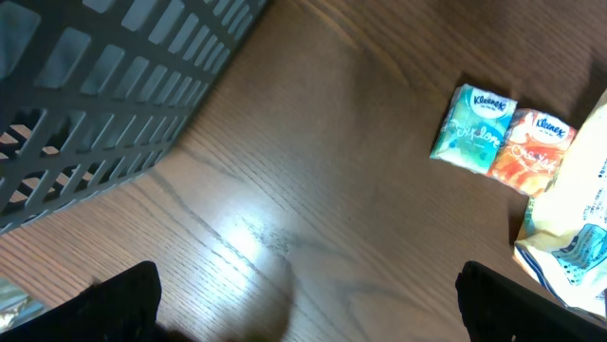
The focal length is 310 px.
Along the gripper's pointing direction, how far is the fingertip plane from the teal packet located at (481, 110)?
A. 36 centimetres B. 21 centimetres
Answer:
B. 21 centimetres
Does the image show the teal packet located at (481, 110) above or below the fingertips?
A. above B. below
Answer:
A. above
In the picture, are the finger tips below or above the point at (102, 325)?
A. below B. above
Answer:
B. above
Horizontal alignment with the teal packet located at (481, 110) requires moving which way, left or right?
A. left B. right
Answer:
B. right
